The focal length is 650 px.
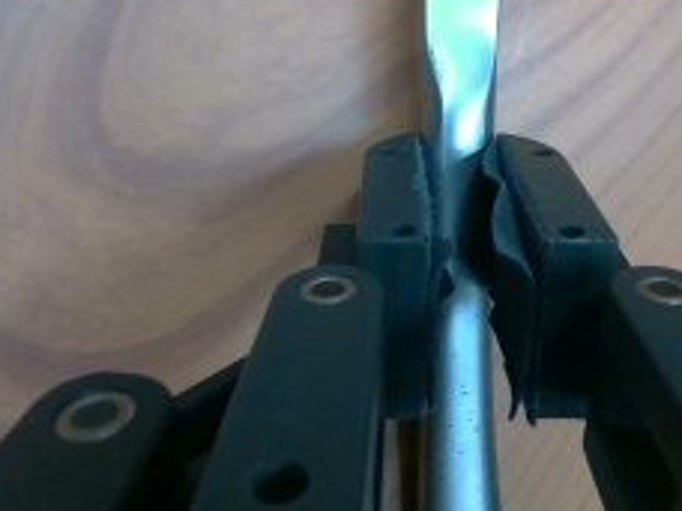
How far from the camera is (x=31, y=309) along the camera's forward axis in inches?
3.86

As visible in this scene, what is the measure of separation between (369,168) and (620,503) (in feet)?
0.176

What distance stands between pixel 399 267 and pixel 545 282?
0.017 m

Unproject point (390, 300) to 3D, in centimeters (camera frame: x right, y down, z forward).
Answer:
(0.6, 0.5, 7.9)

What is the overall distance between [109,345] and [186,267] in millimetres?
16

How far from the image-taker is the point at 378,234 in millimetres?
77

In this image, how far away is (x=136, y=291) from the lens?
0.102 metres

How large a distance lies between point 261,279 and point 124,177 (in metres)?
0.026

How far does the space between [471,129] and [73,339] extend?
67 mm

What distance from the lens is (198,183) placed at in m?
0.102

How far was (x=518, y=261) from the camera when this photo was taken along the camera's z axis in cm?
7.9

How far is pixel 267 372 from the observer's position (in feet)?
0.207

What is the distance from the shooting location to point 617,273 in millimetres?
73

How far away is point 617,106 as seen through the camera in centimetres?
12.0

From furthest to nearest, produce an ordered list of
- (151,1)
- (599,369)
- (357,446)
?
1. (151,1)
2. (599,369)
3. (357,446)

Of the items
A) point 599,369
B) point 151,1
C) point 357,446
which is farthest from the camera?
point 151,1

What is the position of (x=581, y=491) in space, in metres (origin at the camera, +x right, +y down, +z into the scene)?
(0.049, 0.048, 0.128)

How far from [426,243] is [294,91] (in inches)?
1.63

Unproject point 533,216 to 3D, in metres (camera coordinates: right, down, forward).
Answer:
(0.024, -0.005, 0.079)

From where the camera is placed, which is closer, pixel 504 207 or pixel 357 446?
pixel 357 446

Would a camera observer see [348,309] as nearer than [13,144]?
Yes

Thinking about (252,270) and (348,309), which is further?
(252,270)

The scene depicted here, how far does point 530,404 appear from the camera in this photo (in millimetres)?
81
